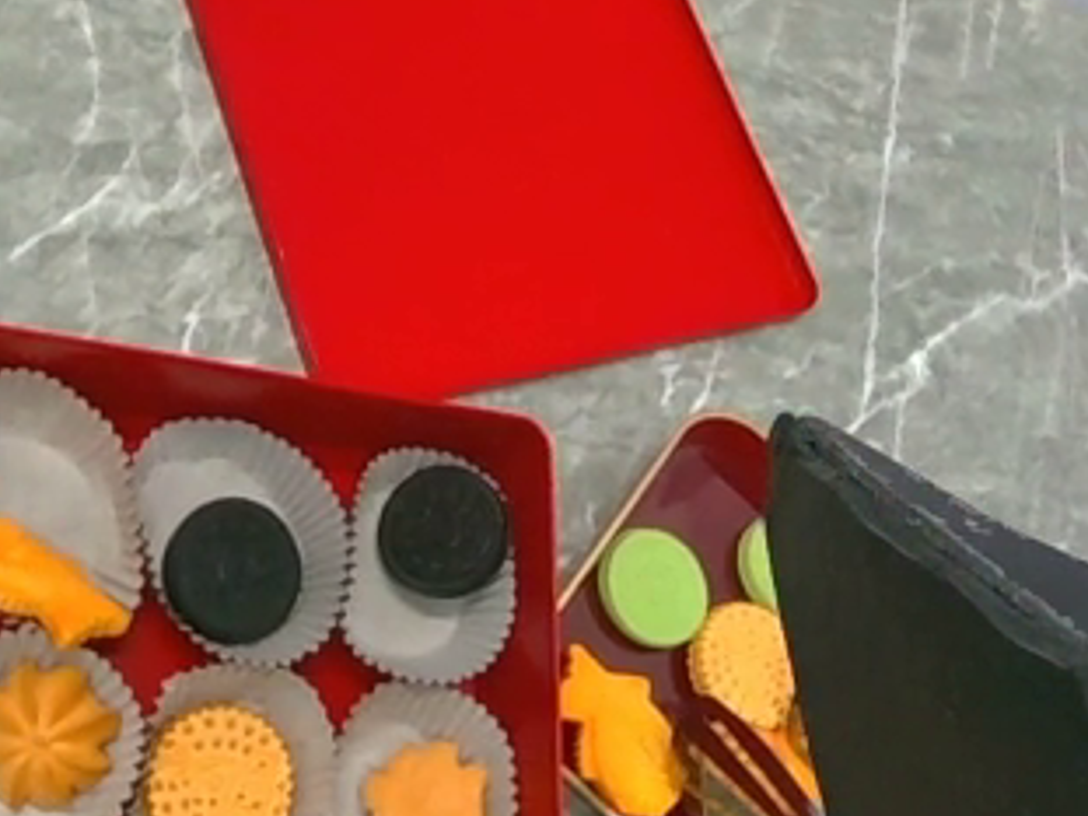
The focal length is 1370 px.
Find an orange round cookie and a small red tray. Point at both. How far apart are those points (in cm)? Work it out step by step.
Orange round cookie: pixel (215, 793), depth ≈ 41.4 cm
Small red tray: pixel (505, 169), depth ≈ 57.9 cm
Difference in the image plane ≈ 22.4 cm
Depth difference = 57.9 − 41.4 = 16.5 cm
Total distance = √(difference in the image plane² + depth difference²) = √(22.4² + 16.5²) = 27.8 cm
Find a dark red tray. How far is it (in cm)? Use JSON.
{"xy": [704, 485], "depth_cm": 54.8}
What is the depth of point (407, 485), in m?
0.477
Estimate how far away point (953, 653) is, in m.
0.096
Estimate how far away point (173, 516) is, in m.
0.446
